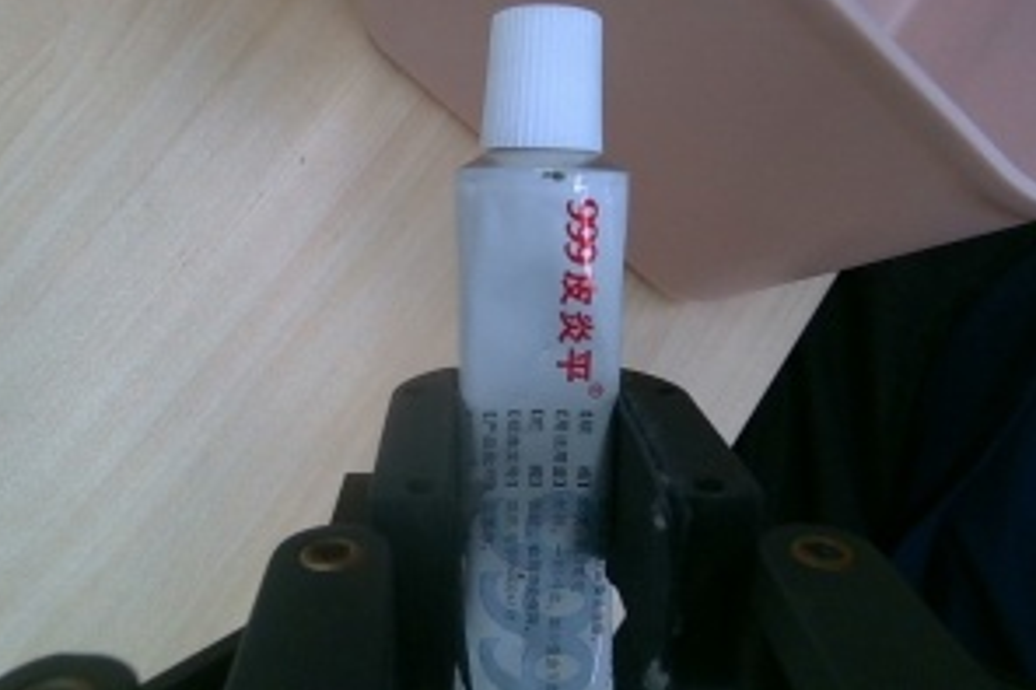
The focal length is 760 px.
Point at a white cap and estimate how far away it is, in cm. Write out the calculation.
Pixel: (540, 103)
Edge pixels: (486, 77), (598, 80)
Span in the image = √((598 − 486)² + (80 − 77)²) = 112 px
Real span ≈ 1.4 cm
Distance from the camera = focal length × real span ÷ span in the image = 760 × 1.4 ÷ 112 = 9.5 cm
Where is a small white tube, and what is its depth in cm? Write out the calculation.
Pixel: (540, 197)
Edge pixels: (466, 405), (610, 408)
Span in the image = √((610 − 466)² + (408 − 405)²) = 144 px
Real span ≈ 1.8 cm
Distance from the camera = focal length × real span ÷ span in the image = 760 × 1.8 ÷ 144 = 9.5 cm
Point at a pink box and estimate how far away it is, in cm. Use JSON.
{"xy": [866, 113], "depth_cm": 12.7}
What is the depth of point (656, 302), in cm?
24.3
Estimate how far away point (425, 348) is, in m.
0.225
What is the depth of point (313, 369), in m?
0.217
